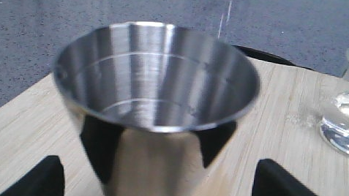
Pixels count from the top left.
Operator: Straight-line distance, gripper fingertips to the jigger at (153,88)? (Unit: inches) Digits only.
Robot: 1.3
